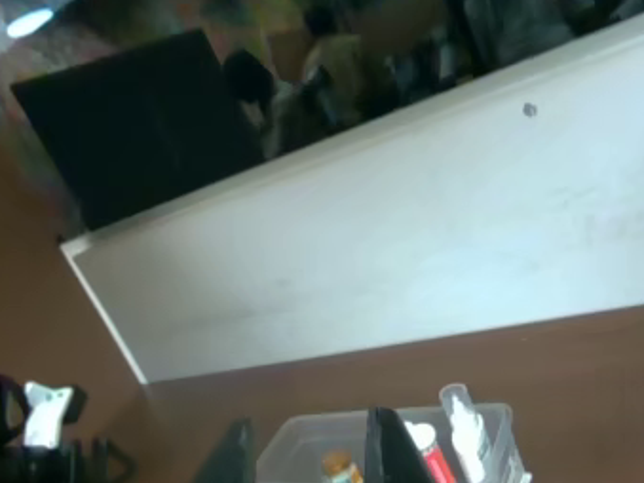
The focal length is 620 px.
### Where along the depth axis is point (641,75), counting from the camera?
79.1 cm

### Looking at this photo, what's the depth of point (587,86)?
82.1 cm

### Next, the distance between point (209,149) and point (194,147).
3.6 cm

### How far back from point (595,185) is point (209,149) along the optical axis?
41.0 cm

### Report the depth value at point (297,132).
119.0 cm

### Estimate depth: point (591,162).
86.1 cm

